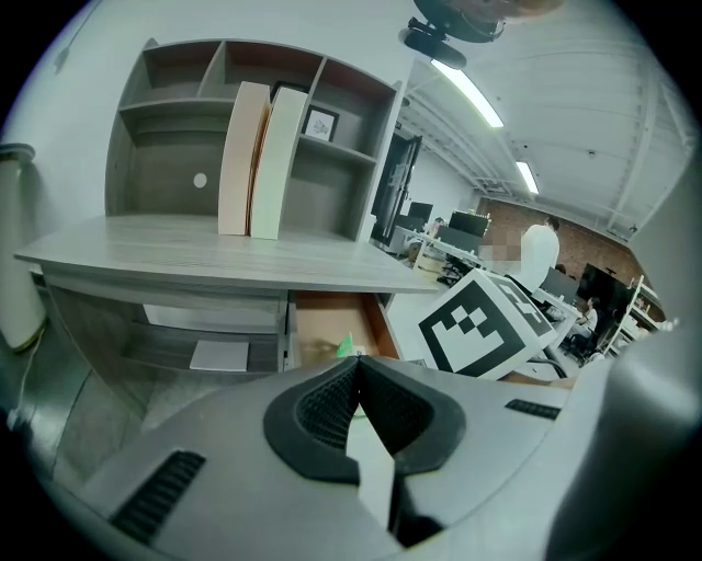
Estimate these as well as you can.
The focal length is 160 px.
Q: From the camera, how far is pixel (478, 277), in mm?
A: 94 millimeters
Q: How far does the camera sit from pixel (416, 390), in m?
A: 0.064 meters
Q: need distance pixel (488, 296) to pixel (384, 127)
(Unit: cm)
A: 61.7 centimeters
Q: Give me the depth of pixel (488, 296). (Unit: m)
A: 0.085 meters
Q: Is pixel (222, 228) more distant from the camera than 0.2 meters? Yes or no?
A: Yes
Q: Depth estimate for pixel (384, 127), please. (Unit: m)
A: 0.429 meters
